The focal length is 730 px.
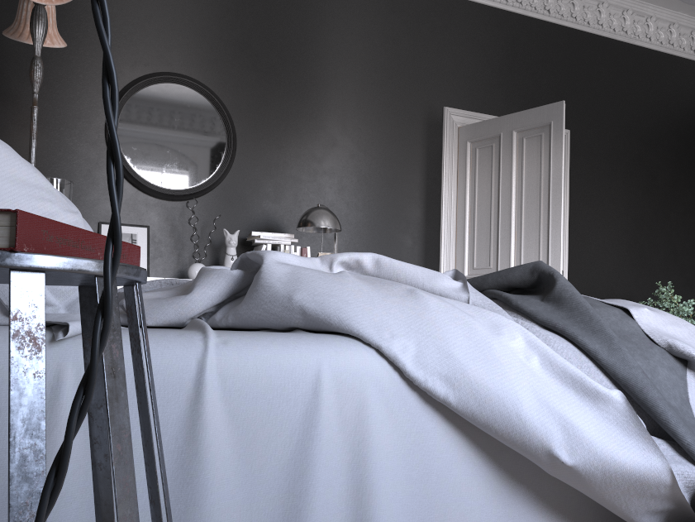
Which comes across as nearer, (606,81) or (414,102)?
(414,102)

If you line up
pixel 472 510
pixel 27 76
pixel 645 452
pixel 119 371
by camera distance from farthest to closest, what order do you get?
pixel 27 76 > pixel 472 510 > pixel 645 452 > pixel 119 371

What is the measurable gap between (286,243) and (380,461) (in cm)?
376

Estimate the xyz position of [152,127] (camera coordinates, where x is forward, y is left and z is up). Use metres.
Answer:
(5.31, 1.38, 0.94)

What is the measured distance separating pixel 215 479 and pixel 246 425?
0.12 m

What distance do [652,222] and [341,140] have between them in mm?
3459

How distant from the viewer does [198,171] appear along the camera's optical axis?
5.42 meters

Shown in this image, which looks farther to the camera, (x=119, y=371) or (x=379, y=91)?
(x=379, y=91)

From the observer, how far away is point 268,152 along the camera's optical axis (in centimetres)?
569

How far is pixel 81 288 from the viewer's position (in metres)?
1.14

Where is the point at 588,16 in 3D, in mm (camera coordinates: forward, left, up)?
(7065, -2313, 2340)

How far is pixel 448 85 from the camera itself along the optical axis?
641 centimetres

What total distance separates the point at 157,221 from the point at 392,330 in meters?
3.90

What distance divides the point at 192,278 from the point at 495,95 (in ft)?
10.8

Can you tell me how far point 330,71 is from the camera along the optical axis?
19.5 feet

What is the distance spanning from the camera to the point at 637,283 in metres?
7.18

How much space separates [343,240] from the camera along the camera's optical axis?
5.89m

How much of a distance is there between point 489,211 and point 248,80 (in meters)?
2.20

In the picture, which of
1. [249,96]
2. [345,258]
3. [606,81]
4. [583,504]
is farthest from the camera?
[606,81]

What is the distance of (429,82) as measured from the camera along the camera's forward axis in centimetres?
633

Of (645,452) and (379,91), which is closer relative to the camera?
(645,452)

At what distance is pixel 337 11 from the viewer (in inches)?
237

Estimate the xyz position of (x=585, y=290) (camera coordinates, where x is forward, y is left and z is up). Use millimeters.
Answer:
(6901, -2268, -283)
